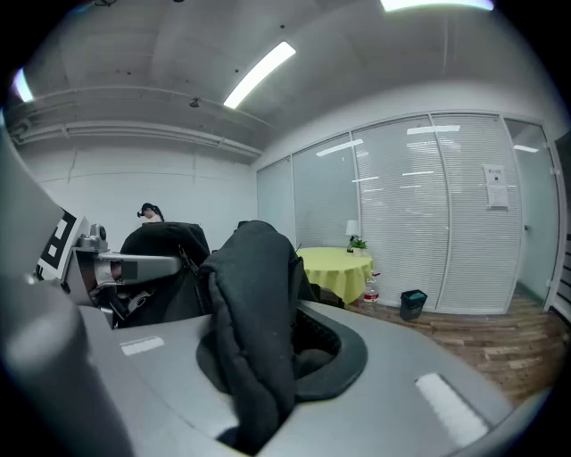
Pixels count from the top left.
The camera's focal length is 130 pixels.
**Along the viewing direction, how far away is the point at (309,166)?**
about 215 cm

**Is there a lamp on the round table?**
Yes, a lamp with a white shade stands on it.

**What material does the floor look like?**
Wood

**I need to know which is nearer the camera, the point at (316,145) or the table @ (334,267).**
the table @ (334,267)

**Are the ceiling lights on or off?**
On

